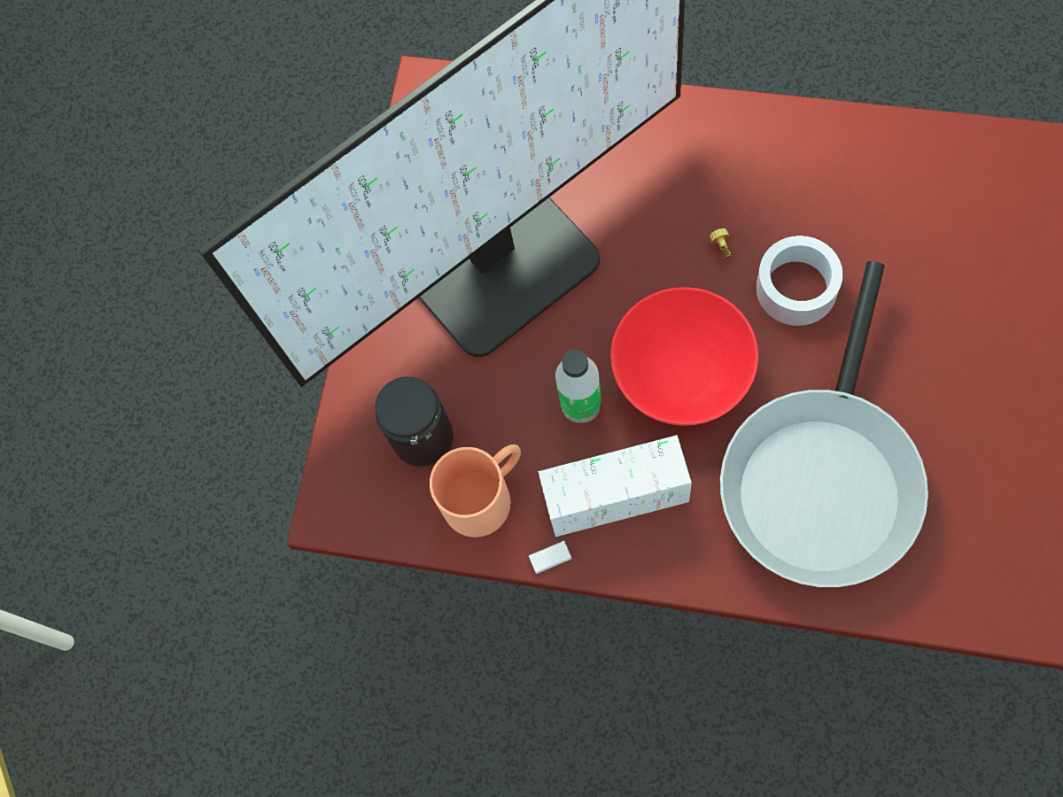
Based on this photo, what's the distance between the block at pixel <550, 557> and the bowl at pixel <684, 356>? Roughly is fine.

~0.3 m

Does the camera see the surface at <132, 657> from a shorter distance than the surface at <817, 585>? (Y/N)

N

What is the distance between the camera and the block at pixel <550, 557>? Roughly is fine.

~1.6 m

